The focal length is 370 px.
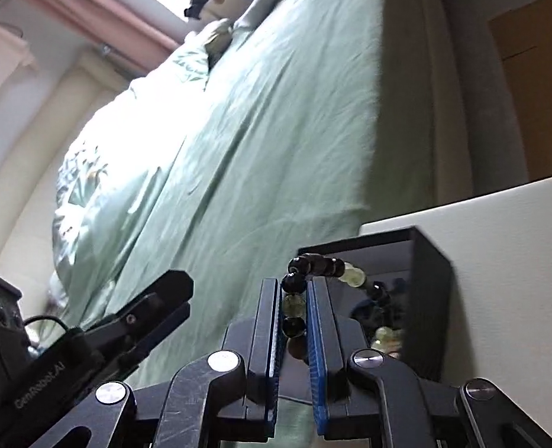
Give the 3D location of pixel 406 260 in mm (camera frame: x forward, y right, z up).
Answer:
(241, 90, -26)

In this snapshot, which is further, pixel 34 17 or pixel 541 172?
pixel 34 17

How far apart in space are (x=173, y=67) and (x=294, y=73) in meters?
0.963

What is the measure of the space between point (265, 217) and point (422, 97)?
332 mm

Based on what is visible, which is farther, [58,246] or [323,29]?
[58,246]

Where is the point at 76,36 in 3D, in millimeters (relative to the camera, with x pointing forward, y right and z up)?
(2051, -1432, 1289)

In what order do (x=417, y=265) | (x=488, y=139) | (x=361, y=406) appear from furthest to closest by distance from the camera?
(x=488, y=139), (x=417, y=265), (x=361, y=406)

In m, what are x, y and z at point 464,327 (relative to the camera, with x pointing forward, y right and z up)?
(0.205, 0.119, -0.068)

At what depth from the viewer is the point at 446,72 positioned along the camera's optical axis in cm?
69.8

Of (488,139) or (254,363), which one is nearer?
(254,363)

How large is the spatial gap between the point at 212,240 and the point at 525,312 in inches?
17.33

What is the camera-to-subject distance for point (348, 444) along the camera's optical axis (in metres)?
0.217

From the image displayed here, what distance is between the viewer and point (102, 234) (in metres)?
0.877

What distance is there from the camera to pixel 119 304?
2.528 ft

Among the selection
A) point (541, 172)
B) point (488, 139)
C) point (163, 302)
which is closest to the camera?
point (163, 302)

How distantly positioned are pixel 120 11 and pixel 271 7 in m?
1.064

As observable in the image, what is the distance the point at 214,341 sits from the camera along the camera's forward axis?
401 mm

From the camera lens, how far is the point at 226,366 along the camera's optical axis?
0.079m

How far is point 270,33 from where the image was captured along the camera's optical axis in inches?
40.01

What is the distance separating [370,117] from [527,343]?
0.323m

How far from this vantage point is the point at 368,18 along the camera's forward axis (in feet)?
1.826

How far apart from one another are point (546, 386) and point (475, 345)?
56 millimetres

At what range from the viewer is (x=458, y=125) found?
0.646 m
